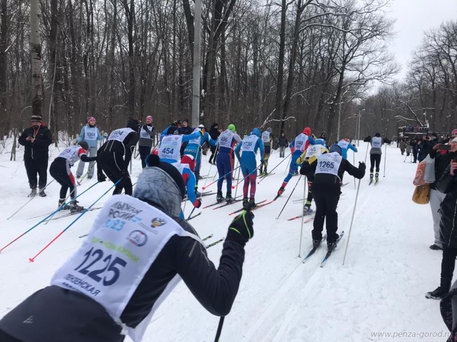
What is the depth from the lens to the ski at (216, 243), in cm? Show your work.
Edge pixels: (205, 247), (224, 238)
Actual size across the view ≈ 36.6 cm
Size in pixels = √((224 - 205)² + (247 - 238)²) = 21 px
Focal length ≈ 310 px
Depth = focal length · actual size / size in pixels = 310 · 36.6 / 21 = 540.3 cm
